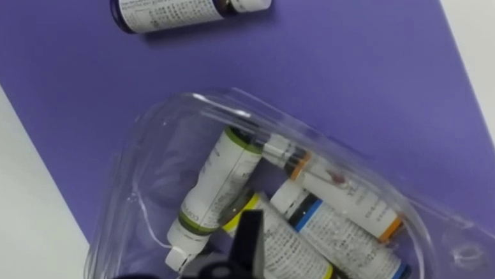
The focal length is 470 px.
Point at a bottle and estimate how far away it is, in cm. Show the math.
Location: (348, 246)
Endpoints: (324, 256), (351, 222)
Size in pixels = sqrt((351 - 324)^2 + (256 - 222)^2) = 43 px
Physical size ≈ 2.2 cm
Distance = focal length * physical size / size in pixels = 470 * 2.2 / 43 = 24.0 cm
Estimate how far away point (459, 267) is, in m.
0.183
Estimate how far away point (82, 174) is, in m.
0.304
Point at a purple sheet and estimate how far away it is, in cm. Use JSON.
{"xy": [345, 56], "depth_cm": 23.0}
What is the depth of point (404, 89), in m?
0.226
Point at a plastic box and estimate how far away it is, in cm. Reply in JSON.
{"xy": [458, 258], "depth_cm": 18.2}
